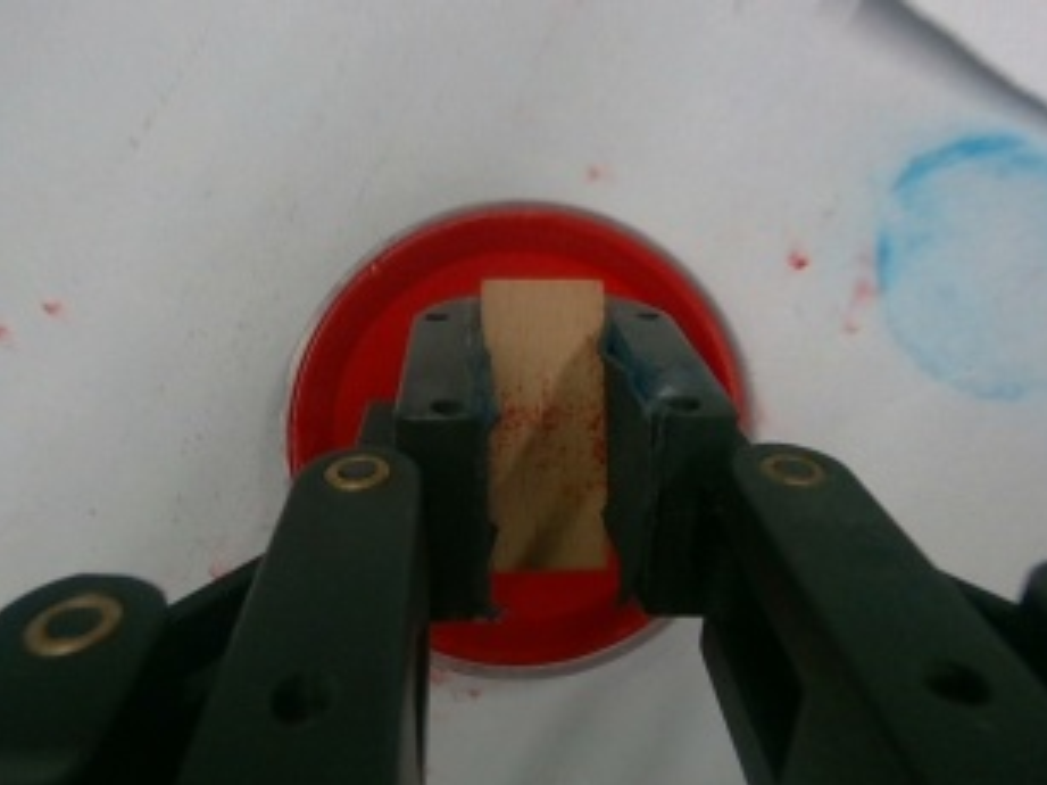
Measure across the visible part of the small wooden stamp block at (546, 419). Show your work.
Real span ≈ 4.0 cm
Opposite edges: (543, 280), (550, 570)
Span in the image = sqrt((550 - 543)^2 + (570 - 280)^2) = 290 px
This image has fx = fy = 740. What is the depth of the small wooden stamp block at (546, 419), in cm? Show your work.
Distance from the camera = focal length * real span / span in the image = 740 * 4.0 / 290 = 10.2 cm
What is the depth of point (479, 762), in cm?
13.1
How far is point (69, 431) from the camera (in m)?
0.142
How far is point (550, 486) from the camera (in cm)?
10.3
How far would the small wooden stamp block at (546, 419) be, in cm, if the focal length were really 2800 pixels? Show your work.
Distance from the camera = focal length * real span / span in the image = 2800 * 4.0 / 290 = 38.6 cm
